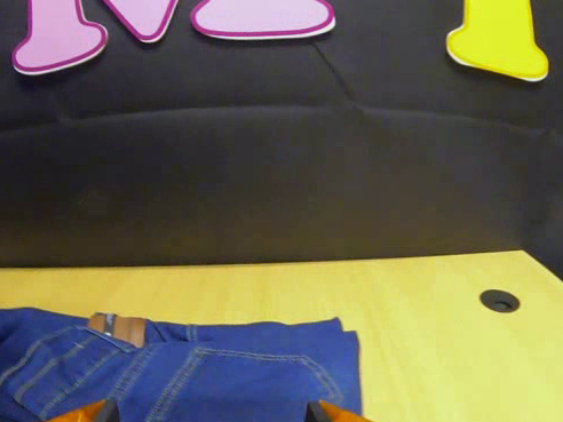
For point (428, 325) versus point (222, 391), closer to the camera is point (222, 391).
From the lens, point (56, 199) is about 46.7 cm away.
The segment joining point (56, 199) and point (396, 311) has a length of 50.3 cm.
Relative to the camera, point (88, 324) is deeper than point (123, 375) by 7.3 cm.
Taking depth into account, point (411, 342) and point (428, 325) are 4.4 cm apart.
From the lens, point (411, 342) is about 36.5 cm away.
